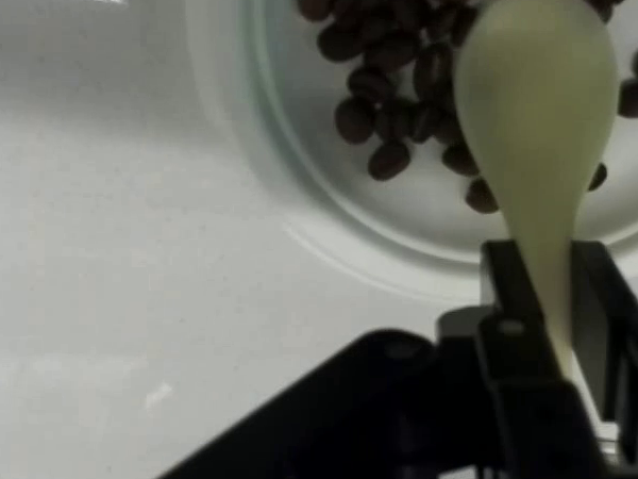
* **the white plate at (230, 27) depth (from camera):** 6.5 inches
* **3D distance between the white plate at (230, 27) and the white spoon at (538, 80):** 2.7 inches
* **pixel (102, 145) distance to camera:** 7.0 inches
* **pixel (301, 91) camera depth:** 7.0 inches
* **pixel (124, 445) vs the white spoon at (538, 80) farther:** pixel (124, 445)
